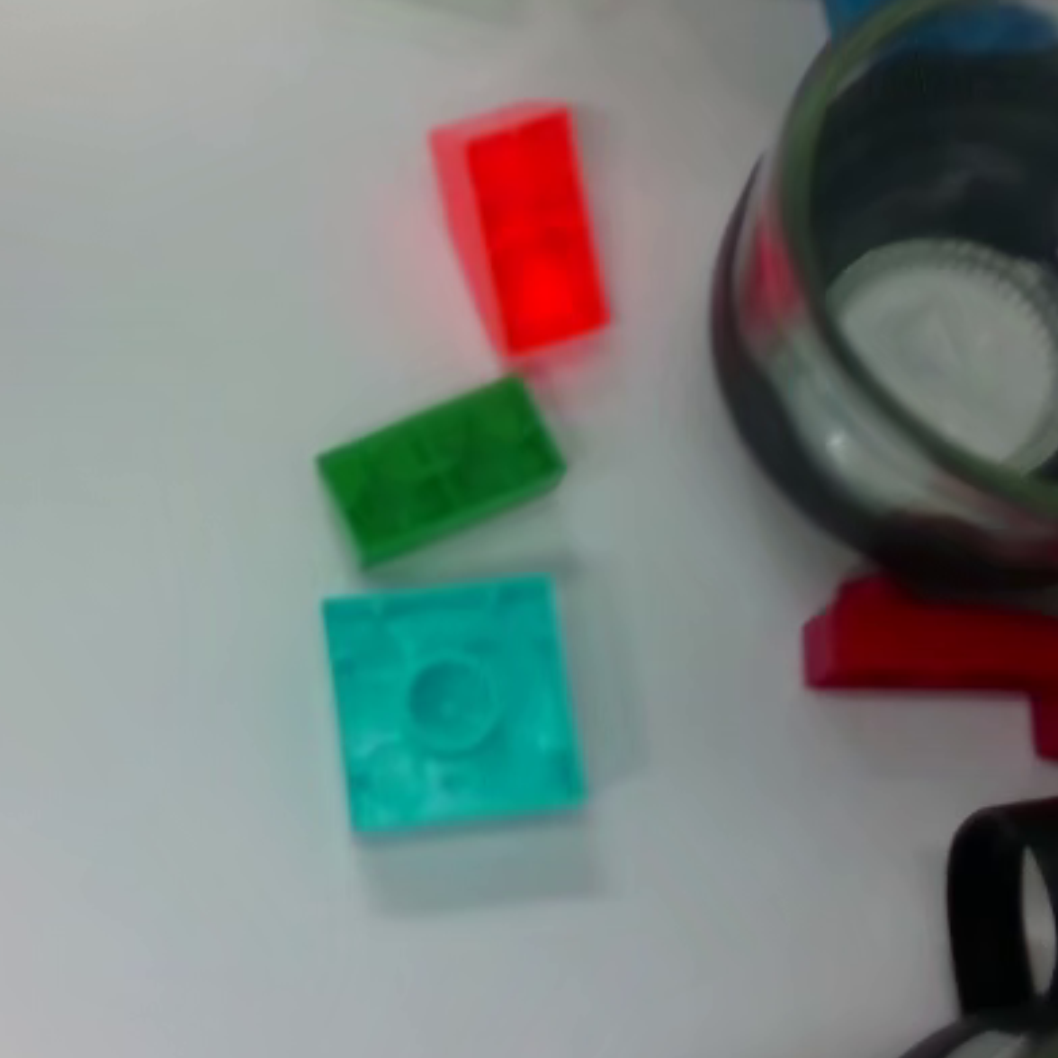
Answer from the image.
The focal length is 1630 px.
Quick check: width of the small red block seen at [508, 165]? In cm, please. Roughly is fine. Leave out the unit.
2
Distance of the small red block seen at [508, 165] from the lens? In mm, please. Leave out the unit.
242
